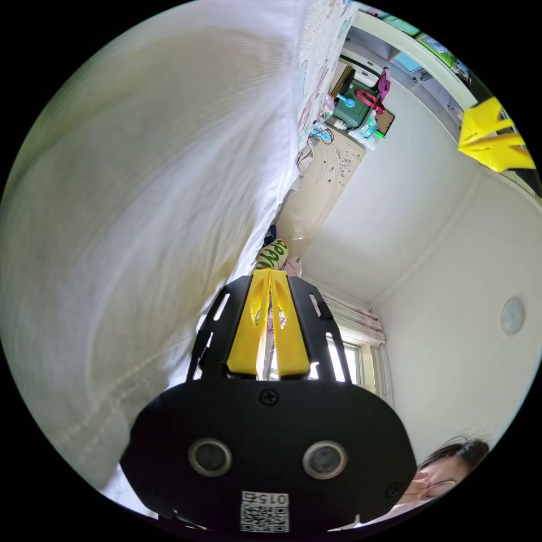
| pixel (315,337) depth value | 7 cm |
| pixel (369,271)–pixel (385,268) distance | 30 cm |
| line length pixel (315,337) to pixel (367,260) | 269 cm |
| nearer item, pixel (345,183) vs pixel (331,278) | Pixel (345,183) |
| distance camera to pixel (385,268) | 226 cm |
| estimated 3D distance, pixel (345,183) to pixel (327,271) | 139 cm |
